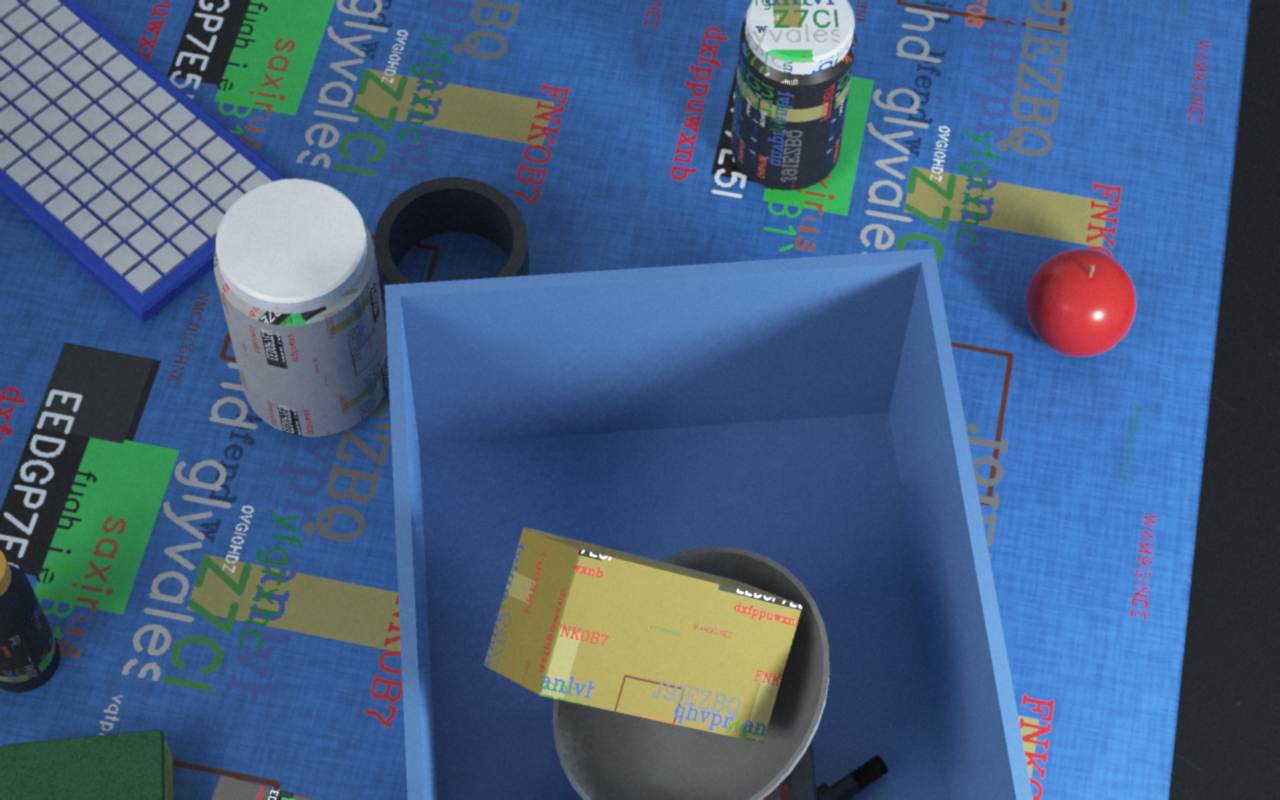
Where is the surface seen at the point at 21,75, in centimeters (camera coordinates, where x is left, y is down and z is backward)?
(40.0, -21.0, -155.9)

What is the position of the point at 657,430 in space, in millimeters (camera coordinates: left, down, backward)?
(-11, 18, -1450)

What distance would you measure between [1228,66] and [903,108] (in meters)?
0.221

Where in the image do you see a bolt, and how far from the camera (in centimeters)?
(853,781), 132.5 centimeters

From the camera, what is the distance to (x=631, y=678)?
1169mm

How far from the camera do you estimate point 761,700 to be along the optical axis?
1.207m

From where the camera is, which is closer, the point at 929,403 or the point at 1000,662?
the point at 1000,662

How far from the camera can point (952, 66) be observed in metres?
1.594

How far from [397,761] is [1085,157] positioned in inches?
23.44

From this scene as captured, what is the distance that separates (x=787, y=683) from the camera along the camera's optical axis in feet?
4.098

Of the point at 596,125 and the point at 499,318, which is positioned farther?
the point at 596,125

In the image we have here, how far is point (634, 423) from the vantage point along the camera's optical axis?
1442mm

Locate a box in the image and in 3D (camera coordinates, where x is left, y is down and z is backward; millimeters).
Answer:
(641, 636), at (-1, 115, -1169)

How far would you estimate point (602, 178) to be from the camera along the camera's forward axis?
1.544 m

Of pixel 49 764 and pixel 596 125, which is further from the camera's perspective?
pixel 596 125

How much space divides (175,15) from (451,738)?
1.811 feet

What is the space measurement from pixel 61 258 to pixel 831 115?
48.8 centimetres

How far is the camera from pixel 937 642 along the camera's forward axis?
1346 mm

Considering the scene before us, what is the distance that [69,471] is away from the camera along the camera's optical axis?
1432 mm
